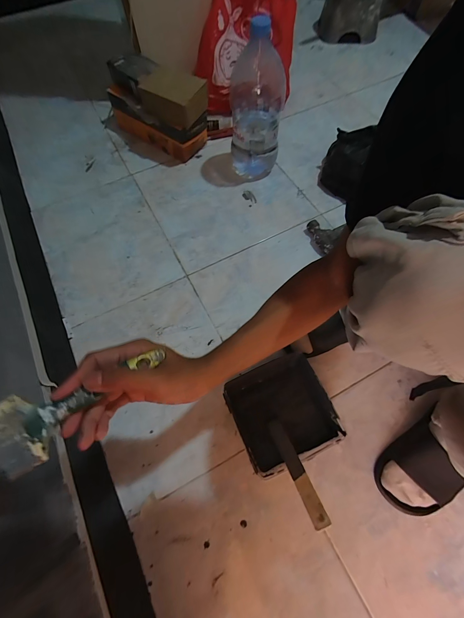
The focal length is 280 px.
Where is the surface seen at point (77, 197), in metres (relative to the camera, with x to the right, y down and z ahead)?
(-0.425, -0.306, 0.765)

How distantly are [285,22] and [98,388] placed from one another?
1.170 m

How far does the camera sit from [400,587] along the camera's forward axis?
16.92 inches

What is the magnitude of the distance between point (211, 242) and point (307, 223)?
0.257 meters

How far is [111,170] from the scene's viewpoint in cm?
81.1

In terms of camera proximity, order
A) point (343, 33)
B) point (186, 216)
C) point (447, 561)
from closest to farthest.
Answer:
point (447, 561) → point (186, 216) → point (343, 33)

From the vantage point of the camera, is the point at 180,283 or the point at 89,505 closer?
the point at 89,505

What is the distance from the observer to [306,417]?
50.0cm

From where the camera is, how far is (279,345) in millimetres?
366

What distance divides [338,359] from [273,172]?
548mm

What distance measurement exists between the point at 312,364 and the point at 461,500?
0.323 meters

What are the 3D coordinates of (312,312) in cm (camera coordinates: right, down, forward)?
(10.9, 0.4, 37.6)

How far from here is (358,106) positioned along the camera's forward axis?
92.4cm

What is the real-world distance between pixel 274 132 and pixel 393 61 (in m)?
0.722

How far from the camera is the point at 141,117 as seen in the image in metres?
0.775

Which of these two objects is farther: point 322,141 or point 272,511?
point 322,141

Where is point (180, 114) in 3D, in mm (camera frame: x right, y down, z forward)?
(-130, -491, 701)

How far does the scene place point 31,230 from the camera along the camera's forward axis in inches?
27.85

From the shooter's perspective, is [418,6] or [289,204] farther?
[418,6]

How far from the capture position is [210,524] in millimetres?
471

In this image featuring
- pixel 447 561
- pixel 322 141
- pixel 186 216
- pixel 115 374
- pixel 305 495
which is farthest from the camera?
pixel 322 141

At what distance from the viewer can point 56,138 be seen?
0.841m

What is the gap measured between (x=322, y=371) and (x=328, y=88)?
98.1 centimetres
